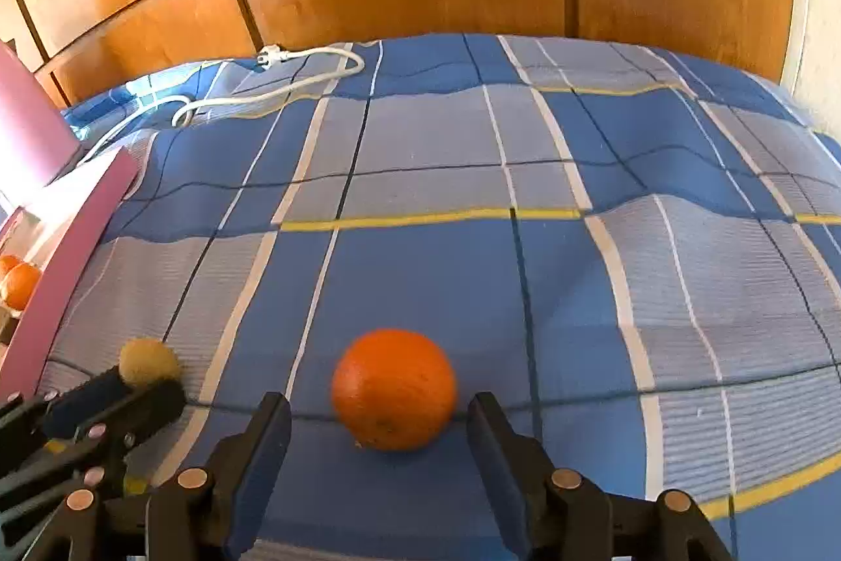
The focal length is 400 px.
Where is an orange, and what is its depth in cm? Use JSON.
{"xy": [392, 380], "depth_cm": 11.1}
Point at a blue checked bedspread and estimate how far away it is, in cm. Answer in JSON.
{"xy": [631, 245], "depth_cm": 15.4}
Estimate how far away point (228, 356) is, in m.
0.168
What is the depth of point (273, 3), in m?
0.378
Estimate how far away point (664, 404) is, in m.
0.109
